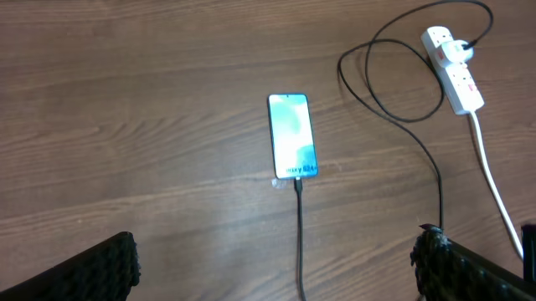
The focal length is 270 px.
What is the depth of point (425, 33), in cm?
61.2
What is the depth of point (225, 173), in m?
0.456
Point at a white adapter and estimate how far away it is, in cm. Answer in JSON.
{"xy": [449, 55], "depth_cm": 55.5}
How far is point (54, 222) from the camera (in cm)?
39.0
